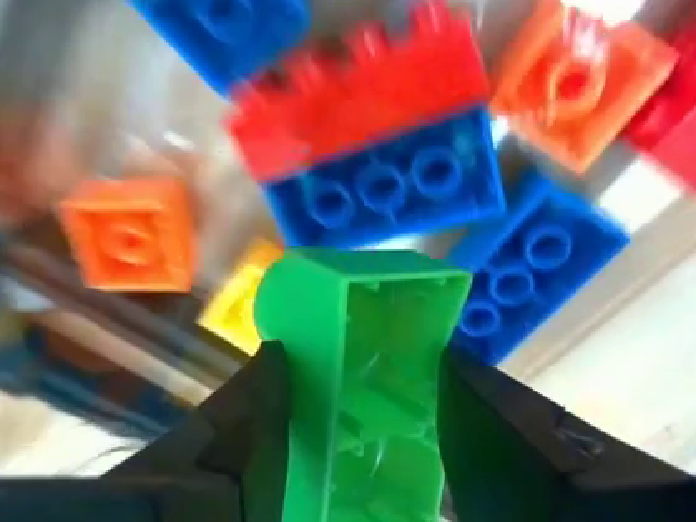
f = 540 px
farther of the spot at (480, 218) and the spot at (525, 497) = The spot at (480, 218).
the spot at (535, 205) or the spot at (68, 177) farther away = The spot at (68, 177).
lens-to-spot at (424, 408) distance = 104 millimetres.
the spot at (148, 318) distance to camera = 195 millimetres.
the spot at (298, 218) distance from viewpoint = 162 millimetres.
